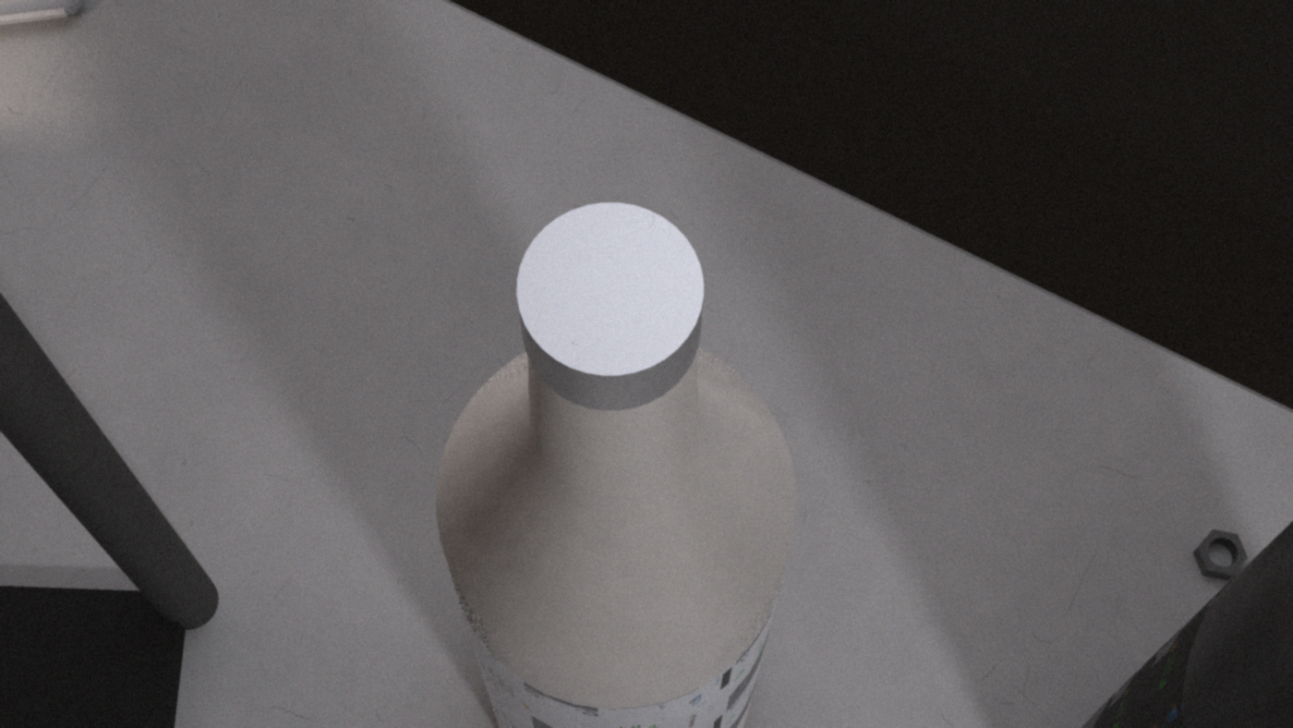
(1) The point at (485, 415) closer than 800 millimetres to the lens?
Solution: Yes
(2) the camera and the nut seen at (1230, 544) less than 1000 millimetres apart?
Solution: Yes
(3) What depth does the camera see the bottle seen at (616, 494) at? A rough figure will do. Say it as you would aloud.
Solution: Three hundred ninety-five millimetres
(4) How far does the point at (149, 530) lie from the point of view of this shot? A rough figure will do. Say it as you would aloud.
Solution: Five hundred forty-seven millimetres
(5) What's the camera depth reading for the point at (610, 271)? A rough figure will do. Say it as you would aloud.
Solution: Three hundred forty-four millimetres
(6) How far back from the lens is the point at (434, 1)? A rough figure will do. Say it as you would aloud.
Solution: Seven hundred three millimetres
